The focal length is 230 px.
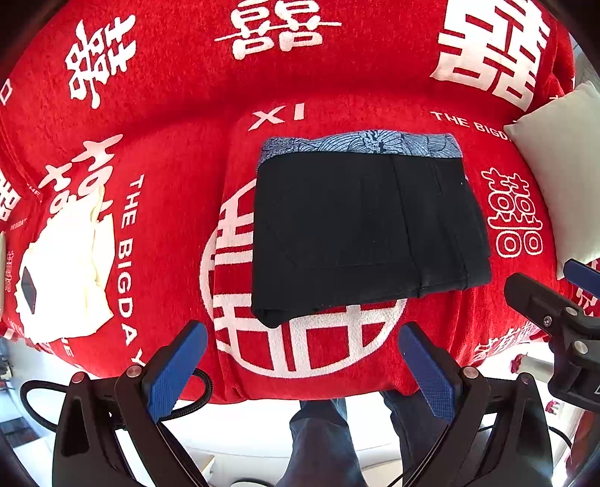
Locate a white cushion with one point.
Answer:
[563, 169]

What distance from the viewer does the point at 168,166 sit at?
13.59 inches

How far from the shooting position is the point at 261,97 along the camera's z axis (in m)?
0.35

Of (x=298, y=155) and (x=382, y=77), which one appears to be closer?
(x=298, y=155)

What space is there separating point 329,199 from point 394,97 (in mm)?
315

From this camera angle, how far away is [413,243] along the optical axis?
215 millimetres

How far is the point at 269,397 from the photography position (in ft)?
1.01

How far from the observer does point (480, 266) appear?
19.6 cm

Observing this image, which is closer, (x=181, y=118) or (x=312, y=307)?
(x=312, y=307)

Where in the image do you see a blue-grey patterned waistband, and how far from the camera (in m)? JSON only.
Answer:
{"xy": [360, 144], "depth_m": 0.235}

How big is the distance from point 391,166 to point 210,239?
0.27 meters

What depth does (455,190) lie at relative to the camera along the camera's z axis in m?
0.22

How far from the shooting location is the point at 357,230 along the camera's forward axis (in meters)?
0.22

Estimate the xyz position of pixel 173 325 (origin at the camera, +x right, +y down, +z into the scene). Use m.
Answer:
(-0.182, 0.103, 0.284)

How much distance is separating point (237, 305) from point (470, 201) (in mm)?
327

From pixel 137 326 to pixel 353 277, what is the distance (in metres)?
0.32

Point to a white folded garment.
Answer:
[68,270]

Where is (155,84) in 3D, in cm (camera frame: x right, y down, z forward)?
(-25.4, -29.7, 26.0)

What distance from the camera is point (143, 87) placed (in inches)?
10.09
